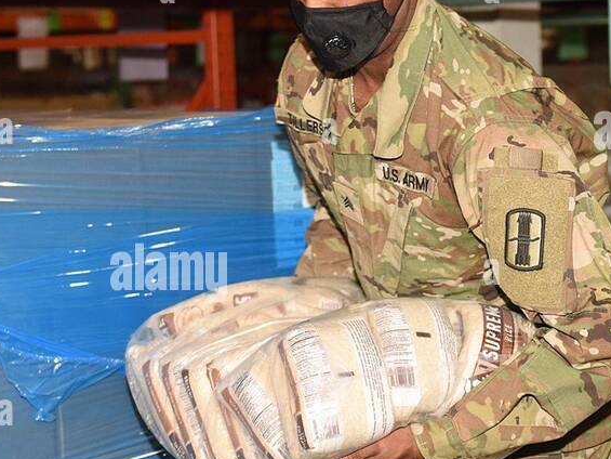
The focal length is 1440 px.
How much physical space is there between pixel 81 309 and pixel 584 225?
921mm

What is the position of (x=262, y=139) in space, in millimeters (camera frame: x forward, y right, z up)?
(3061, -92, 190)

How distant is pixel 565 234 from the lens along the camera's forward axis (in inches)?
92.2

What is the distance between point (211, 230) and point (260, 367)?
0.64 metres

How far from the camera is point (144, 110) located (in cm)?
320

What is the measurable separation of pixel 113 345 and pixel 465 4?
7.37ft

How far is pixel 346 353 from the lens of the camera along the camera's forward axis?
91.9 inches

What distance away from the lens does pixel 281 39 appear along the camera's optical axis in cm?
1138

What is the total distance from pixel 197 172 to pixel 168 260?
196 mm

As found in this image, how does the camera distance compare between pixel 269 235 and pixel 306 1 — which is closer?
pixel 306 1

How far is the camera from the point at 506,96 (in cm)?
253

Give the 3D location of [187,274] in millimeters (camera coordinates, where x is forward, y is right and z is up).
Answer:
(2864, -234, -89)

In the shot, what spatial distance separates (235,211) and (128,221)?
0.30 m

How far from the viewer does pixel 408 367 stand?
2.36 metres

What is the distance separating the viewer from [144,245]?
2786 millimetres

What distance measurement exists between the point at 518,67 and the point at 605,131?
8.42 feet

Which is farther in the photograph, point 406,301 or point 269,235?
point 269,235

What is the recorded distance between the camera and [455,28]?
261 centimetres

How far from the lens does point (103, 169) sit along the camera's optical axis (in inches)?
106

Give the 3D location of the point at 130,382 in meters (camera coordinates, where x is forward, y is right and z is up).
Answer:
(2.59, -0.32, -0.28)

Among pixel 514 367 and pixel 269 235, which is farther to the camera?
pixel 269 235
